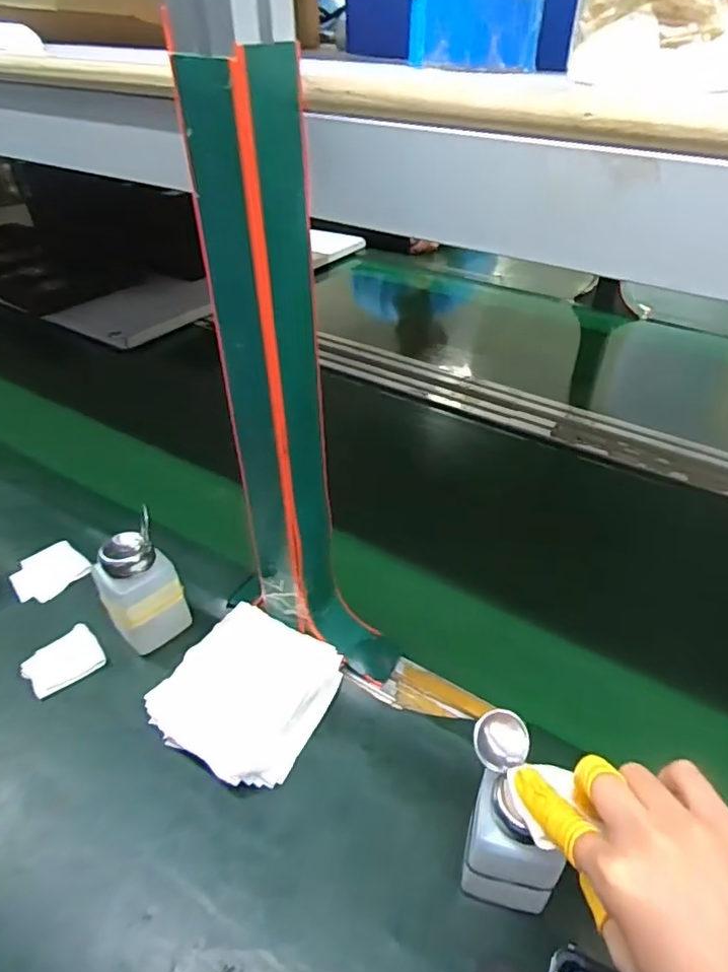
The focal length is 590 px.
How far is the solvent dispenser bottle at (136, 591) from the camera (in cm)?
49.4
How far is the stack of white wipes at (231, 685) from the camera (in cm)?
46.7
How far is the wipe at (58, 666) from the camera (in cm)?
49.3
